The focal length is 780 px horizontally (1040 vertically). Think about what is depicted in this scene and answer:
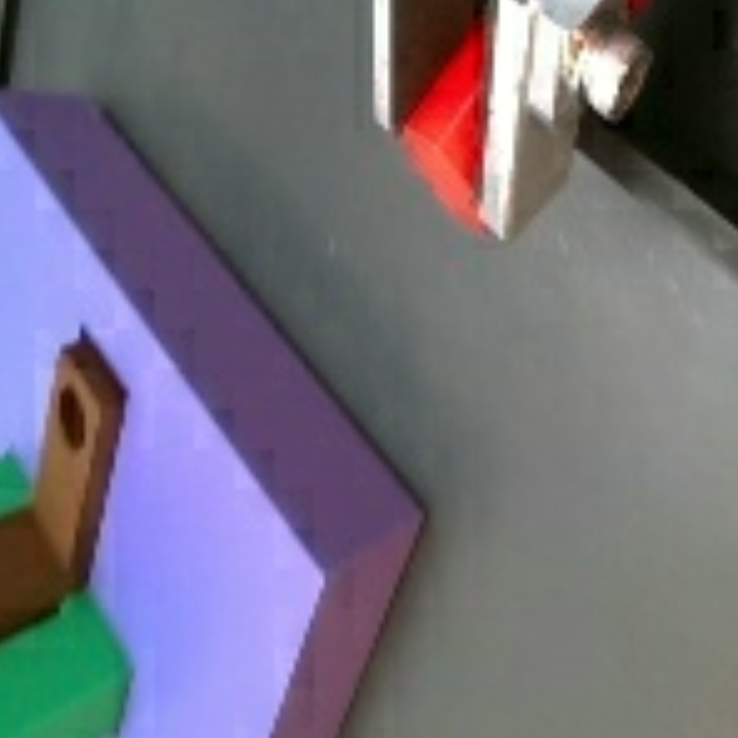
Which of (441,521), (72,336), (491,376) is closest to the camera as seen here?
(491,376)

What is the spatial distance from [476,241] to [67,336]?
16.5cm

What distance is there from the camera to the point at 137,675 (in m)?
0.308

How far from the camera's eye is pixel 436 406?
26.5 cm

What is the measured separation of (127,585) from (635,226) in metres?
0.210

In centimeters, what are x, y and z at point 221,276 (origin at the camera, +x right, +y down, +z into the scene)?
(-5.8, -2.8, 31.5)

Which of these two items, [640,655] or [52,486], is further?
[52,486]

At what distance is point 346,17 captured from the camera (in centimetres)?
26.8

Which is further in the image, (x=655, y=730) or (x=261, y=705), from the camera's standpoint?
(x=261, y=705)

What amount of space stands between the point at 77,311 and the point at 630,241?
0.673 ft

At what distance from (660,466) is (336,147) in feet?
0.453

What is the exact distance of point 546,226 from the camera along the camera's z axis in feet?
0.750

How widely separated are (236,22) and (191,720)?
0.196 m

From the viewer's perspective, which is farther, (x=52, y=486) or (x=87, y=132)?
(x=87, y=132)

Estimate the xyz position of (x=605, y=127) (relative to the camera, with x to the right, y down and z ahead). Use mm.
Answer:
(51, -39, 164)

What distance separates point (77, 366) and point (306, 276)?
0.284 feet

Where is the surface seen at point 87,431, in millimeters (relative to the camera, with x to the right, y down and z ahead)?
(-101, 16, 289)

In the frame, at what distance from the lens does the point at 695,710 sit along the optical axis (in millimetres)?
219

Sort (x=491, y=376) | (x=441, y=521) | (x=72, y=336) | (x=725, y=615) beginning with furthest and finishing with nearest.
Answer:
1. (x=72, y=336)
2. (x=441, y=521)
3. (x=491, y=376)
4. (x=725, y=615)

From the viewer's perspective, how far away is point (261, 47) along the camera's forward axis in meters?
0.296

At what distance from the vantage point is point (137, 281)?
291mm

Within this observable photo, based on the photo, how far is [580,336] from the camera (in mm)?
227

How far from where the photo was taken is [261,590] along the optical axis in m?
0.252
